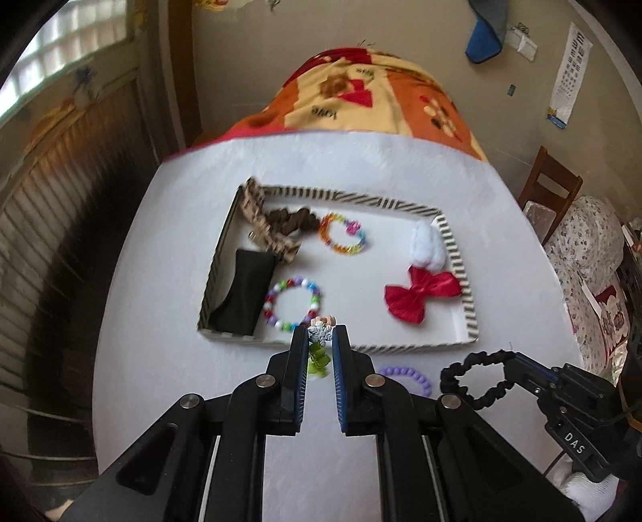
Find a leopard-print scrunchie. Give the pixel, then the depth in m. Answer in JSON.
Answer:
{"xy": [254, 209], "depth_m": 0.329}

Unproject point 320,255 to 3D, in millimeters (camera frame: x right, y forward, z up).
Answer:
(-1, 334, 19)

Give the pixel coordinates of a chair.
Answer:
(550, 193)

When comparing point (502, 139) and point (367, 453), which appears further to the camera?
point (502, 139)

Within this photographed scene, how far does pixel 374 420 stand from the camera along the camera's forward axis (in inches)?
2.66

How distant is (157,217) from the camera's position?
0.330 meters

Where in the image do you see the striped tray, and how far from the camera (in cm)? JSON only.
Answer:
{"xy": [464, 283], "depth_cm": 30.3}

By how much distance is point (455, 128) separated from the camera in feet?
1.645

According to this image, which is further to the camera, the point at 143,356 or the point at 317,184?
the point at 317,184

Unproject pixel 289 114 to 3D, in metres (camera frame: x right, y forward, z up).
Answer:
(-0.060, 0.401, 0.294)

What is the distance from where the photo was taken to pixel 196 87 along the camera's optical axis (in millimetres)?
527

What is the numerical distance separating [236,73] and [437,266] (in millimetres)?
718

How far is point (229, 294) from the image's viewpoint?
0.263 m

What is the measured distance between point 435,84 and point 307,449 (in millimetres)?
847

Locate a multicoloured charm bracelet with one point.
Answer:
[320, 358]

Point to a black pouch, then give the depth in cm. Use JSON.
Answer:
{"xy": [245, 293], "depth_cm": 25.6}

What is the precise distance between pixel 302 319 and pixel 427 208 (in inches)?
10.58

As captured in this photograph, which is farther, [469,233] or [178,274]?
[469,233]

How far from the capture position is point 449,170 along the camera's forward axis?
1.425 ft

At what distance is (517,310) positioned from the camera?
0.331 m

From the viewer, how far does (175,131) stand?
54.7 cm

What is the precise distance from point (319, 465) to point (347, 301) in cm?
19.8

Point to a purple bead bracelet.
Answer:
(410,373)
